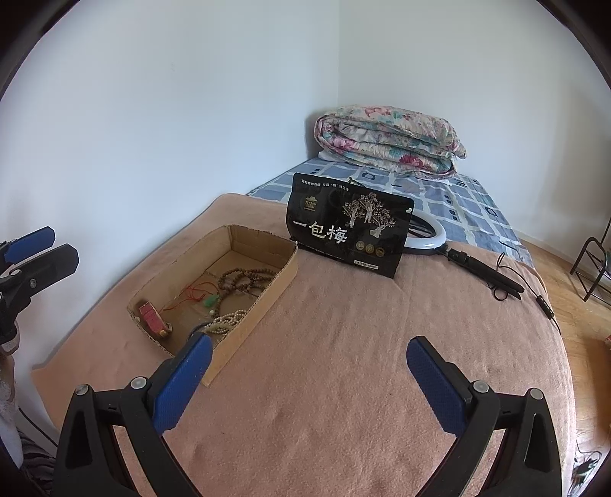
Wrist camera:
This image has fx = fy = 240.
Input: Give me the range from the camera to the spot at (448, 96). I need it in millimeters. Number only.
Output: 987
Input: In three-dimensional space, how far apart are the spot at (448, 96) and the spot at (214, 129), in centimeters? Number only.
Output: 141.0
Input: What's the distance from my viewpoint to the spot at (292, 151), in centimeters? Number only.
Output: 99.7
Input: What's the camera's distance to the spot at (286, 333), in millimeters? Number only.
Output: 328
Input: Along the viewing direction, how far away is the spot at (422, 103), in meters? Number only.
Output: 1.092
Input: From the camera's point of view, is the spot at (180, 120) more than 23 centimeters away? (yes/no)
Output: Yes.
